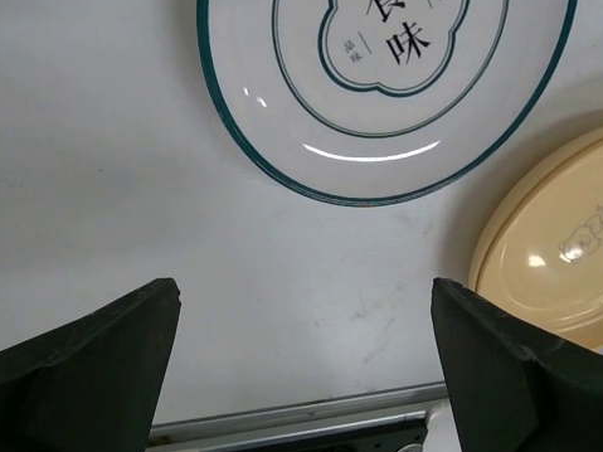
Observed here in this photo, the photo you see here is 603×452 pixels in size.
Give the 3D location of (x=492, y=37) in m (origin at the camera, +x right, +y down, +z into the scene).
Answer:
(0.098, -0.097, 0.249)

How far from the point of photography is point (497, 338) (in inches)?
3.60

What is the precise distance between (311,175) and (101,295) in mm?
139

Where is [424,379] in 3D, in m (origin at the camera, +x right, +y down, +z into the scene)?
(0.105, 0.130, 0.411)

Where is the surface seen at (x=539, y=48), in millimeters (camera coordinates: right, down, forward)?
(127, -95, 258)

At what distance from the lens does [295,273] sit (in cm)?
31.1

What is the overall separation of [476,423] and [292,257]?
205 mm

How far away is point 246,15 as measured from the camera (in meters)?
0.22

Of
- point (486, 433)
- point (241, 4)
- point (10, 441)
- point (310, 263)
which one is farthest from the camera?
point (310, 263)

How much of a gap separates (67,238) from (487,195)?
250 mm

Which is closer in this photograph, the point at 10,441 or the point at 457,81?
the point at 10,441

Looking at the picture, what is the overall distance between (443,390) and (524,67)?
0.938 feet

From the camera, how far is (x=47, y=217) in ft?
0.82

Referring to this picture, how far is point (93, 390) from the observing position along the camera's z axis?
97mm

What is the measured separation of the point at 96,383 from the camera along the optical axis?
98 mm

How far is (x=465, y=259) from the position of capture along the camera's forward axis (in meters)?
0.34

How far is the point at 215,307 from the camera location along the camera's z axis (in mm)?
311

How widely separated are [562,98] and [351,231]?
148 mm

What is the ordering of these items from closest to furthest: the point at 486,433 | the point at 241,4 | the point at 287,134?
the point at 486,433 < the point at 241,4 < the point at 287,134

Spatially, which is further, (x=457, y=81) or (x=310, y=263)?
(x=310, y=263)

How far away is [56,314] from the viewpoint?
28.5 cm
